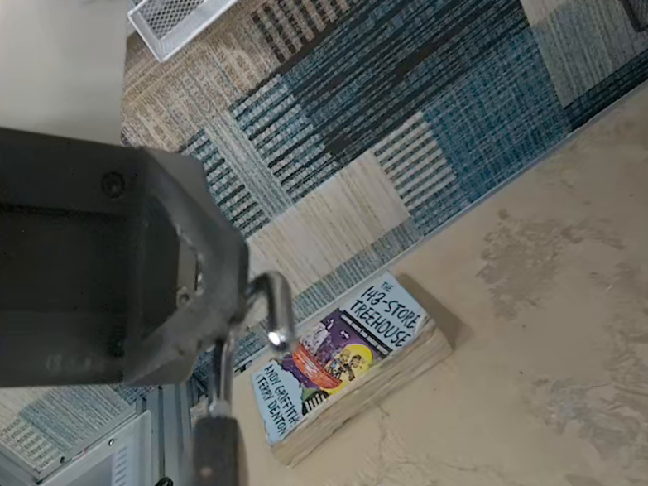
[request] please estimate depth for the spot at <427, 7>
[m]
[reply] 0.644 m
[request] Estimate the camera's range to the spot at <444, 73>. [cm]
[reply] 68.2 cm
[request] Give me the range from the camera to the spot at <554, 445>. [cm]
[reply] 45.8 cm
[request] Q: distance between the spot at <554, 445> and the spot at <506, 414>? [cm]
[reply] 4.4 cm
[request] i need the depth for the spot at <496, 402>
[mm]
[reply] 504 mm
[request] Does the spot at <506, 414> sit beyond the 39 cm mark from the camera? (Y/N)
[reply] Y
